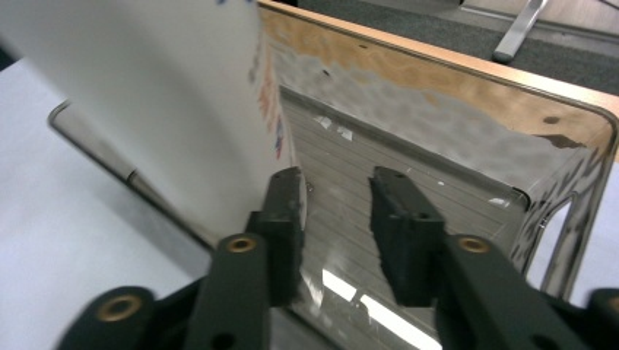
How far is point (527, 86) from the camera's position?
160 mm

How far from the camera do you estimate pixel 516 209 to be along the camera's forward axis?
20.0 centimetres

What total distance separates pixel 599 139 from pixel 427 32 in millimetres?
1357

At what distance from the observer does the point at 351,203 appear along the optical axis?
21.6cm

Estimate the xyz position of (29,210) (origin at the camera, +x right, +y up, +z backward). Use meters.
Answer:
(-0.218, -0.028, -0.246)

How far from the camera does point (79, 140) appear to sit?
0.570 ft

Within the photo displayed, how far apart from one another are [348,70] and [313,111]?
0.174ft

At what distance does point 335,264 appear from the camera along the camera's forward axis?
19.5 centimetres

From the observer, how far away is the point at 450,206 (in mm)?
207

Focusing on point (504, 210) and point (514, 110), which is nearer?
point (514, 110)

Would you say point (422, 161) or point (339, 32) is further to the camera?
point (422, 161)

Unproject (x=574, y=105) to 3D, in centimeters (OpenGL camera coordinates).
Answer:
(12.9, 3.3, -15.2)

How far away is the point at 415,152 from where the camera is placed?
232mm

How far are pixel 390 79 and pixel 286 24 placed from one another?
0.281ft

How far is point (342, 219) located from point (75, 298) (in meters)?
0.180

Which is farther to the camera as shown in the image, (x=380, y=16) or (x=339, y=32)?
(x=380, y=16)

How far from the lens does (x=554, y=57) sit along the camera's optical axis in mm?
1138
